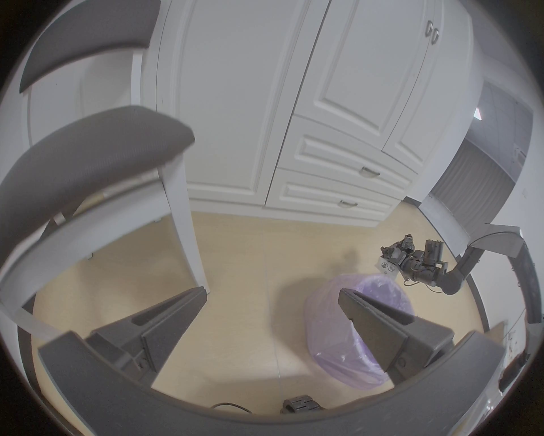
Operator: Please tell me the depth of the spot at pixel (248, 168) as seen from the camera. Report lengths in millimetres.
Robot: 490 mm
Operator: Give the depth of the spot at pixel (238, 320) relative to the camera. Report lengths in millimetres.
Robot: 370 mm
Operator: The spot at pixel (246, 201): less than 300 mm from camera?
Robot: No
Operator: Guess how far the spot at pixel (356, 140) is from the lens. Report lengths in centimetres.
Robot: 44.1 cm
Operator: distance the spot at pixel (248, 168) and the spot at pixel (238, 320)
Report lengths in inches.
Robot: 19.1 in
